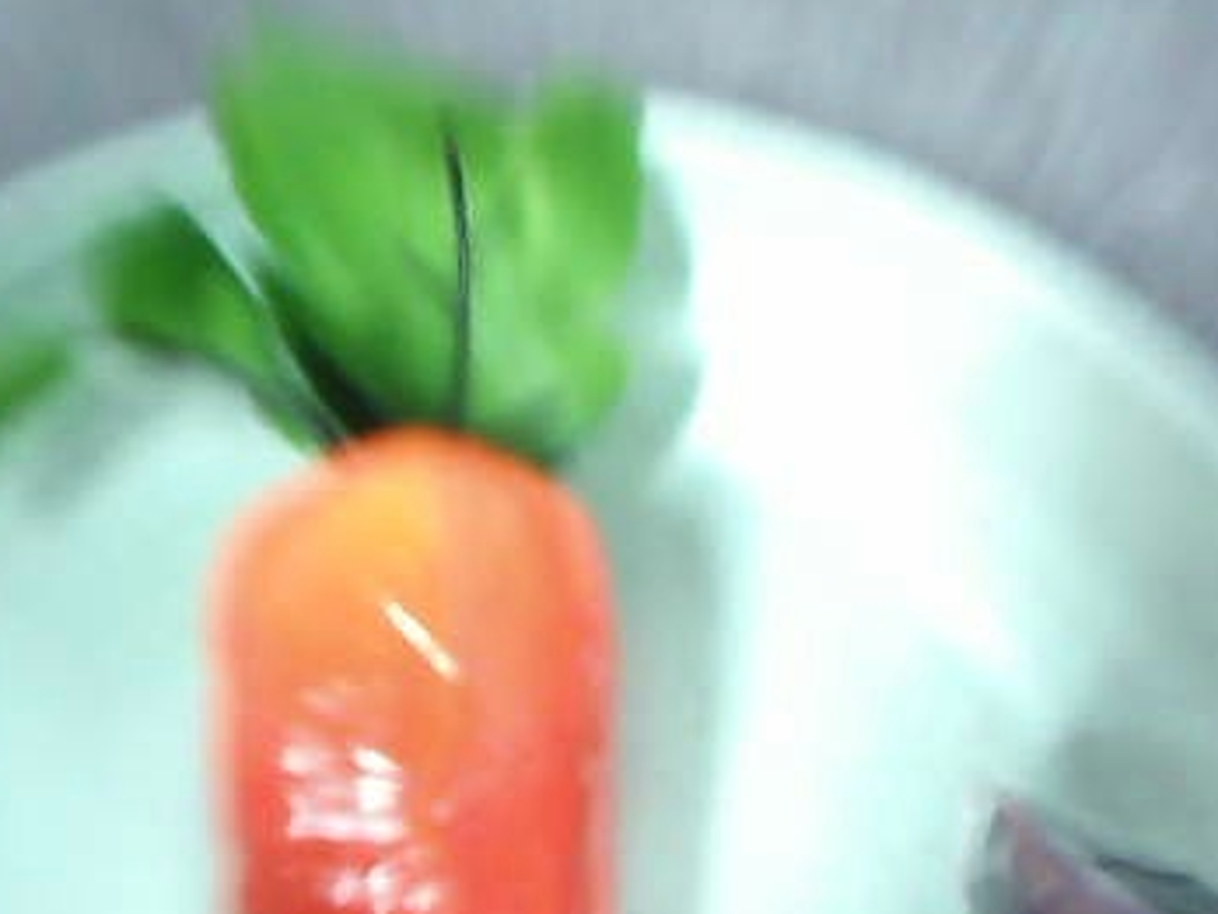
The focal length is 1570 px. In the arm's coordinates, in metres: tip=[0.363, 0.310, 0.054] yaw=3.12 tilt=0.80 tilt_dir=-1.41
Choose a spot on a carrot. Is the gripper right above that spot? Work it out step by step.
Carrot: pixel (421, 800)
Spot straight below the gripper: (430, 819)
Error right in the image ≈ -0.001 m
Error up in the image ≈ 0.002 m
Image right, in the arm's axes = (cos(yaw), sin(yaw)) = (cos(3.12), sin(3.12)) = (-1.000, 0.022)
Image up, in the arm's axes = (-sin(yaw), cos(yaw)) = (-0.022, -1.000)
Move = error right * image right + error up * image up = -0.001 * (-1.000, 0.022) + 0.002 * (-0.022, -1.000) = (0.001, -0.002) m
Target = tip + move = (0.363, 0.310) + (0.001, -0.002) = (0.364, 0.308) m
Distance to move = sqrt(0.001^2 + (-0.002)^2) = 0.002 m
Lined up (within 0.02 m)? 0.002 < 0.02, so yes
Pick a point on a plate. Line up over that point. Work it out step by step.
Plate: pixel (964, 663)
Spot straight below the gripper: (430, 819)
Error right in the image ≈ 0.050 m
Error up in the image ≈ 0.024 m
Image right, in the arm's axes = (cos(yaw), sin(yaw)) = (cos(3.12), sin(3.12)) = (-1.000, 0.022)
Image up, in the arm's axes = (-sin(yaw), cos(yaw)) = (-0.022, -1.000)
Move = error right * image right + error up * image up = 0.050 * (-1.000, 0.022) + 0.024 * (-0.022, -1.000) = (-0.051, -0.023) m
Target = tip + move = (0.363, 0.310) + (-0.051, -0.023) = (0.312, 0.287) m
Distance to move = sqrt((-0.051)^2 + (-0.023)^2) = 0.056 m
Lined up before the move (within 0.02 m)? 0.056 >= 0.02, so no
